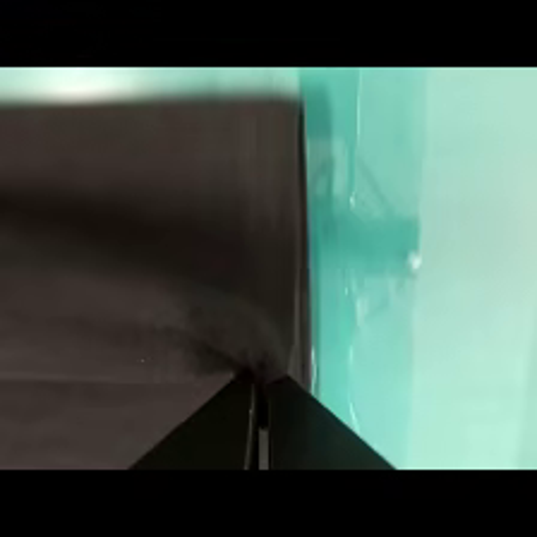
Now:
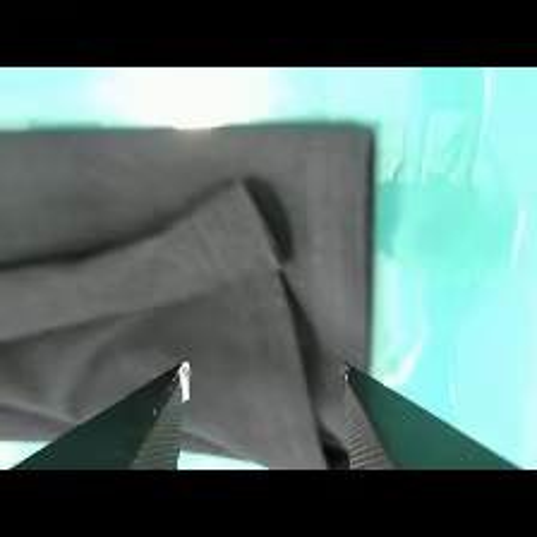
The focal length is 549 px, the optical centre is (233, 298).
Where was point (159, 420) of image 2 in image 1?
on the gripper
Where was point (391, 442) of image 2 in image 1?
on the gripper
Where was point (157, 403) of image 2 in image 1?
on the gripper
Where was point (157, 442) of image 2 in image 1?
on the gripper
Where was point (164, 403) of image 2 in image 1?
on the gripper
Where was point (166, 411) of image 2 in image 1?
on the gripper
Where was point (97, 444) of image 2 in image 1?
on the gripper
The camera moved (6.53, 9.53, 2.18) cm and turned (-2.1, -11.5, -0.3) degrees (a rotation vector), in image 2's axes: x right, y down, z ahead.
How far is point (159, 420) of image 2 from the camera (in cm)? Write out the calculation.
Same point in image 1: it moves with the camera, so can't triangulate
Estimated depth ≈ 13.5 cm
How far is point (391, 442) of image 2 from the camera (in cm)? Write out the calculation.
Same point in image 1: it moves with the camera, so can't triangulate
Estimated depth ≈ 11.8 cm
